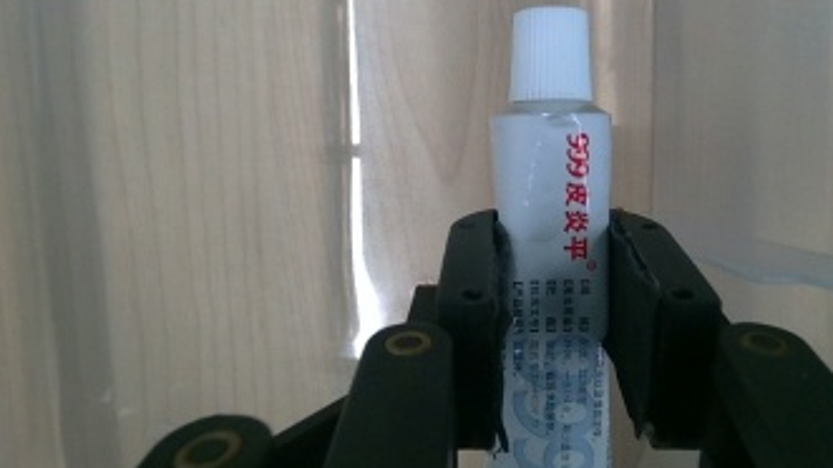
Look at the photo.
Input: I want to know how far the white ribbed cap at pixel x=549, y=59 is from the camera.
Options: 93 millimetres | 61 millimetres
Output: 93 millimetres
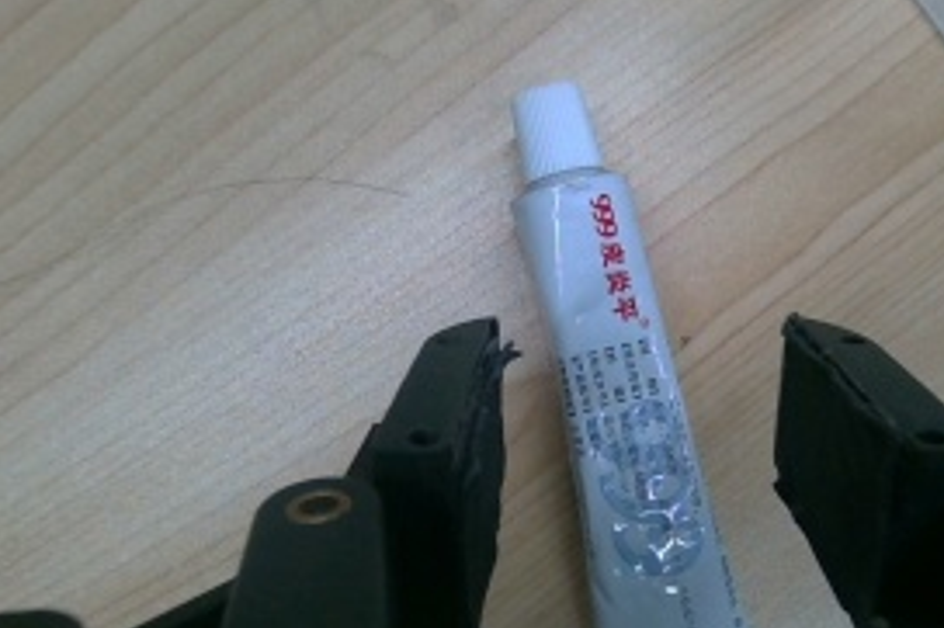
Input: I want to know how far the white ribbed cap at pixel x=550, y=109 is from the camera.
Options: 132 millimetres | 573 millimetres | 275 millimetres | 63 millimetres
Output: 132 millimetres
